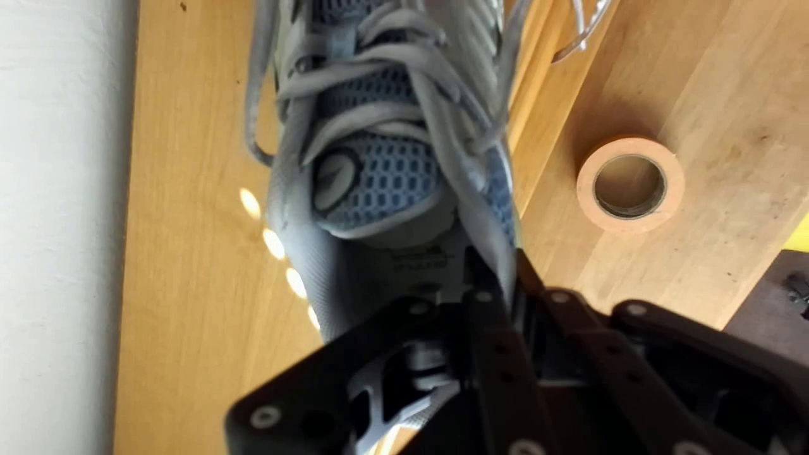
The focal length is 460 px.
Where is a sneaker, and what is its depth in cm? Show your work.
Position in the image: (389, 196)
Edges: (272, 170), (510, 170)
Span in pixels = 510 − 272 = 238 px
Physical span ≈ 7.4 cm
Depth = focal length × physical span / span in pixels = 460 × 7.4 / 238 = 14.3 cm
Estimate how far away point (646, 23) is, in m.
0.543
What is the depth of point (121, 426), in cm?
40.7
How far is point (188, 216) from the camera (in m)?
0.307
